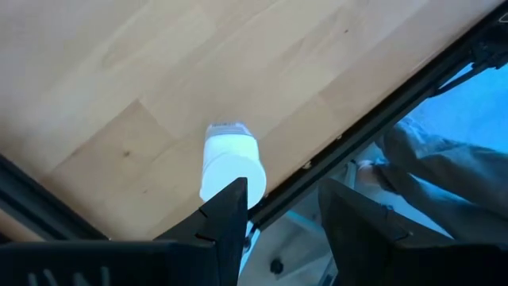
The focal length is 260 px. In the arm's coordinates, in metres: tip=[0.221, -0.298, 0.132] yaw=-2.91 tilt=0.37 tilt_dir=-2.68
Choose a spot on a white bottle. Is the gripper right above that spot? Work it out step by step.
White bottle: pixel (230, 162)
Spot straight below the gripper: (245, 158)
Gap right in the image ~ -0.009 m
Gap up in the image ~ -0.002 m
Image right, in the arm's axes = (cos(yaw), sin(yaw)) = (cos(-2.91), sin(-2.91)) = (-0.973, -0.230)
Image up, in the arm's axes = (-sin(yaw), cos(yaw)) = (0.230, -0.973)
Move = gap right * image right + gap up * image up = -0.009 * (-0.973, -0.230) + (-0.002) * (0.230, -0.973) = (0.008, 0.004) m
New position = tip + move = (0.221, -0.298) + (0.008, 0.004) = (0.229, -0.294) m
Distance to move = sqrt(0.008**2 + 0.004**2) = 0.009 m
Lined up (within 0.02 m)? 0.009 < 0.02, so yes
